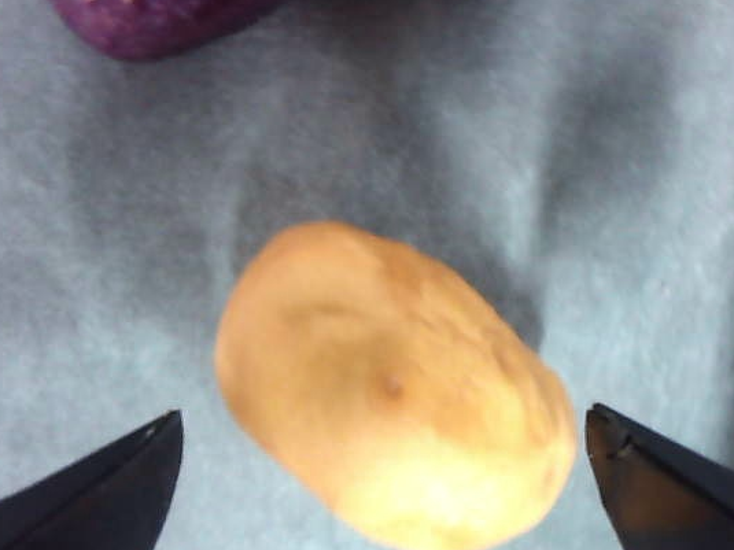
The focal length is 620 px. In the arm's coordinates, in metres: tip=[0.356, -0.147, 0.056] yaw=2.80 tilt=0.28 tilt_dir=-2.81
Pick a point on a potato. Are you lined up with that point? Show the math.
Potato: pixel (397, 390)
Where the gripper would land: (386, 427)
Offset right in the picture ≈ 0.001 m
Offset up in the picture ≈ 0.011 m
Picture right, in the arm's axes = (cos(yaw), sin(yaw)) = (cos(2.80), sin(2.80)) = (-0.942, 0.335)
Picture up, in the arm's axes = (-sin(yaw), cos(yaw)) = (-0.335, -0.942)
Move = offset right × picture right + offset up × picture up = 0.001 × (-0.942, 0.335) + 0.011 × (-0.335, -0.942) = (-0.005, -0.010) m
Goal = tip + move = (0.356, -0.147) + (-0.005, -0.010) = (0.351, -0.157) m
Length of the move = √((-0.005)² + (-0.010)²) = 0.011 m
Lined up (within 0.02 m)? 0.011 < 0.02, so yes
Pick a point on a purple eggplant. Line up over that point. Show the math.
Purple eggplant: pixel (158, 4)
Where the gripper would land: (386, 427)
Offset right in the picture ≈ -0.041 m
Offset up in the picture ≈ 0.084 m
Picture right, in the arm's axes = (cos(yaw), sin(yaw)) = (cos(2.80), sin(2.80)) = (-0.942, 0.335)
Picture up, in the arm's axes = (-sin(yaw), cos(yaw)) = (-0.335, -0.942)
Move = offset right × picture right + offset up × picture up = -0.041 × (-0.942, 0.335) + 0.084 × (-0.335, -0.942) = (0.010, -0.093) m
Goal = tip + move = (0.356, -0.147) + (0.010, -0.093) = (0.366, -0.240) m
Length of the move = √(0.010² + (-0.093)²) = 0.094 m
Lined up already (within 0.02 m)? 0.094 ≥ 0.02, so no
